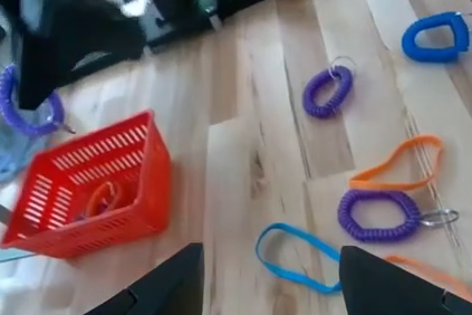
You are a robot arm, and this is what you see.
Prompt: Scanning the photo from its left edge to its right, does the centre come after or before the blue coil?
A) before B) after
Response: A

Prompt: If the blue coil were moved to the opposite side of the gripper, would it then be to the left of the gripper from the camera's view?
A) no B) yes
Response: B

Prompt: Which border of the frame, left or right, lies furthest from the red basket near x=93, y=184?
A) right B) left
Response: A

Prompt: Should a person facing the camera turn left to look at the red basket near x=93, y=184?
A) no B) yes
Response: A

